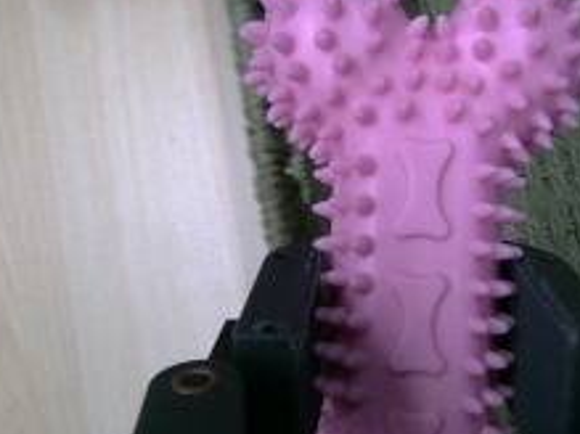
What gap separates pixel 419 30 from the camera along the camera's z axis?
8.4cm

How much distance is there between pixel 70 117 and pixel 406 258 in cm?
26.2

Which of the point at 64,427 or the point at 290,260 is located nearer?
the point at 290,260

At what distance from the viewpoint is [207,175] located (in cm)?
27.8

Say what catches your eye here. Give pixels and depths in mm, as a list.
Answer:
- pink spiky bone toy (425,271): 79 mm

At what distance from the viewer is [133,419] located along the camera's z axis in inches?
10.51

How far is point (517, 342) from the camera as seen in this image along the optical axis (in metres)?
0.080

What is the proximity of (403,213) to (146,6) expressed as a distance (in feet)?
0.857

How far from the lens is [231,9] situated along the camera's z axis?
0.147 metres

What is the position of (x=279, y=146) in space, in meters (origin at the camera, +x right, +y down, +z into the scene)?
(-0.002, -0.017, 0.140)

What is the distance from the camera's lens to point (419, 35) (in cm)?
8.4

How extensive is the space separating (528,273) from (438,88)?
0.030m

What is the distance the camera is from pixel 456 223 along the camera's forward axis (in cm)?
8.0

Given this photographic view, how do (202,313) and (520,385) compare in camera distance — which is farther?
(202,313)

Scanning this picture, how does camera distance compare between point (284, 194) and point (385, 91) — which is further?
point (284, 194)

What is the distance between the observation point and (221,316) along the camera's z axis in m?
0.264

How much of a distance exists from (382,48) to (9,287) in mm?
265

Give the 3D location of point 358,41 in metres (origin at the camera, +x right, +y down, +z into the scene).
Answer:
(0.010, -0.026, 0.085)
